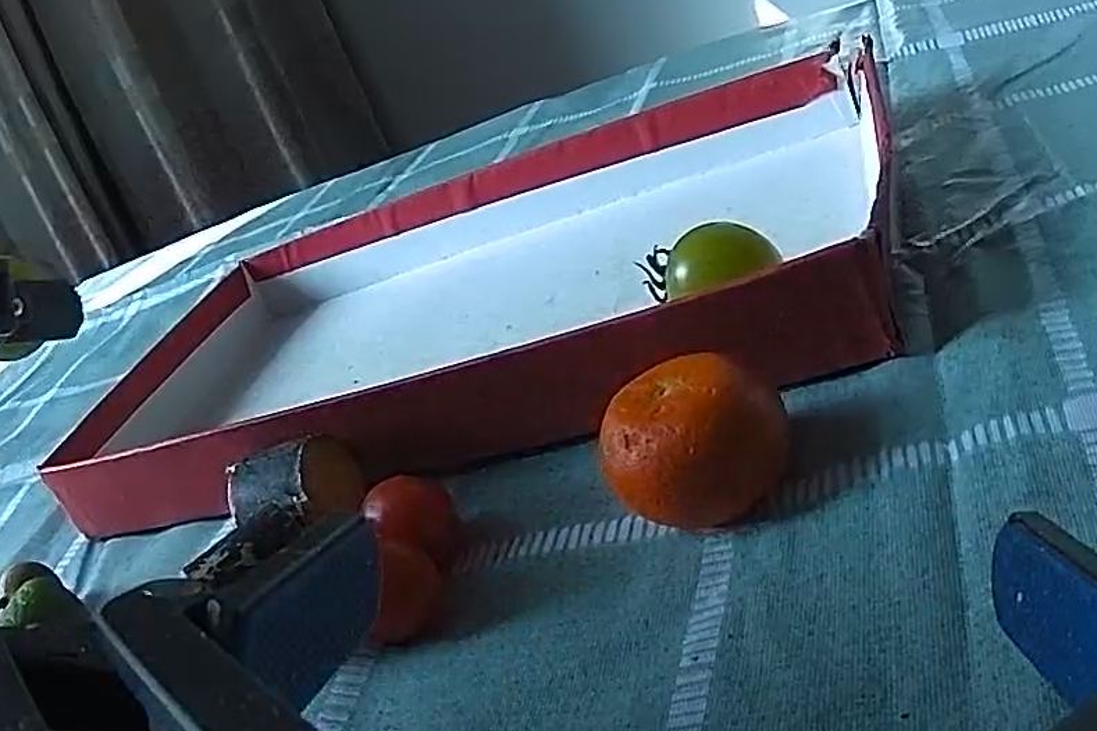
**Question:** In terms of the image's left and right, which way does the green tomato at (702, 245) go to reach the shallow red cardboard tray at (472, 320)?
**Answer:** left

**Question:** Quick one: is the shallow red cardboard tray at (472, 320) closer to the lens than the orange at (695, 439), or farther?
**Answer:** farther

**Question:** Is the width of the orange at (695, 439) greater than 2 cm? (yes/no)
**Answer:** yes

